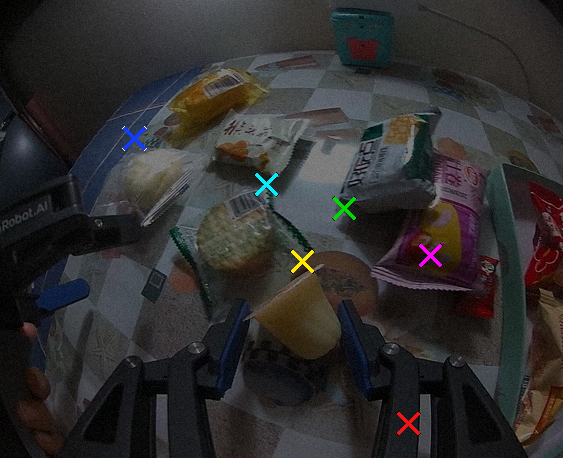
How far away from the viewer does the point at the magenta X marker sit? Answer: Roughly 10 centimetres from the viewpoint.
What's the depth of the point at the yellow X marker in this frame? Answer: 14 centimetres.
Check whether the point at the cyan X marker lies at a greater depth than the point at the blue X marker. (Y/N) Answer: N.
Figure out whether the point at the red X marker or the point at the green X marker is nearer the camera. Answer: The point at the red X marker is nearer the lens.
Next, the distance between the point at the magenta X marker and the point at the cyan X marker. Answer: Looks like 13 centimetres.
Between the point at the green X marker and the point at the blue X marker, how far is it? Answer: Roughly 34 centimetres.
